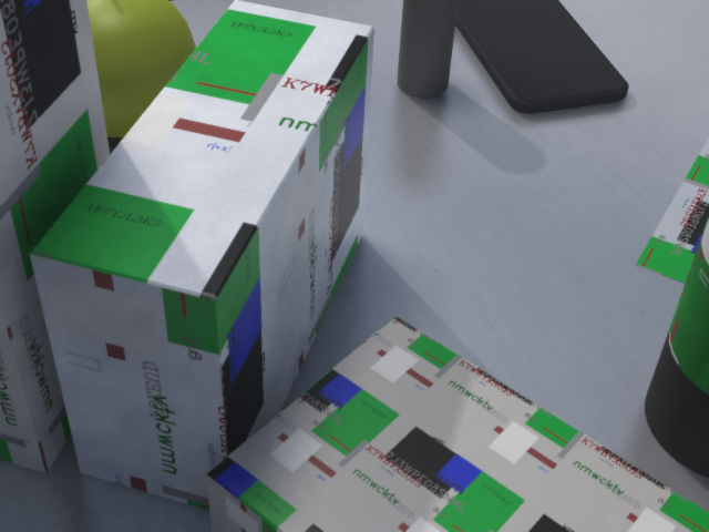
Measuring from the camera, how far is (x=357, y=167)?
1.436ft

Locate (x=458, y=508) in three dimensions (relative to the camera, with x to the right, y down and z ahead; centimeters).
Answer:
(3.3, 7.6, 33.1)

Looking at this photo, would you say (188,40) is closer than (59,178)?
No

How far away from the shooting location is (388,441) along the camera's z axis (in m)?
0.35

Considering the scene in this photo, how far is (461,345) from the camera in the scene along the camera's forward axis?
43.5 centimetres

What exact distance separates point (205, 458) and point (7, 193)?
4.26 inches

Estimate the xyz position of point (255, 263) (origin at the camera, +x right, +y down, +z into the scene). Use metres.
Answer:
(-0.031, -0.001, 0.326)

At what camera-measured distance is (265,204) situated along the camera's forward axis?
0.33 metres

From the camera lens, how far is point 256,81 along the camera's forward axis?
1.236 ft

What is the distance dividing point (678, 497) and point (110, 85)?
305mm

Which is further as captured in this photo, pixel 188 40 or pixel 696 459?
pixel 188 40

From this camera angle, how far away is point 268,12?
1.353ft

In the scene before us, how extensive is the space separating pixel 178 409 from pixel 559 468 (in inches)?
4.94

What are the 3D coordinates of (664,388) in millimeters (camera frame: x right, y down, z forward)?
(115, 46, 390)

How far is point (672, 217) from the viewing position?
50.0 cm

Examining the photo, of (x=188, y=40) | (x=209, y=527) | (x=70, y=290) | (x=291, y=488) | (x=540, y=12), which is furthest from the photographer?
(x=540, y=12)

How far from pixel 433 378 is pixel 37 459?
5.68 inches

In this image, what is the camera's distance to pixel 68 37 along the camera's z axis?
32.3cm

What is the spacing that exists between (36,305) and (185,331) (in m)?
0.06

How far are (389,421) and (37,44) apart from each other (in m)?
0.16

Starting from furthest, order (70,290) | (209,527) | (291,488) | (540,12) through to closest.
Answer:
(540,12), (209,527), (291,488), (70,290)

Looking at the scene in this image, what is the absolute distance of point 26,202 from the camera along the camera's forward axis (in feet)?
1.05
